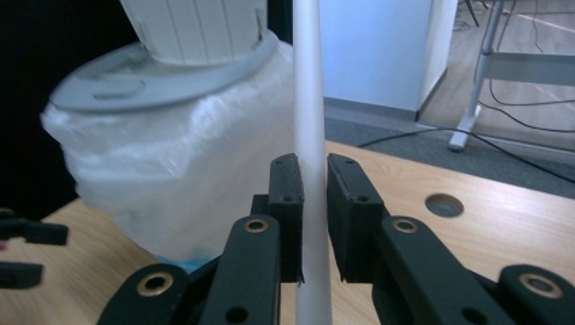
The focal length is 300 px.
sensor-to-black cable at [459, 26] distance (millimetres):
3153
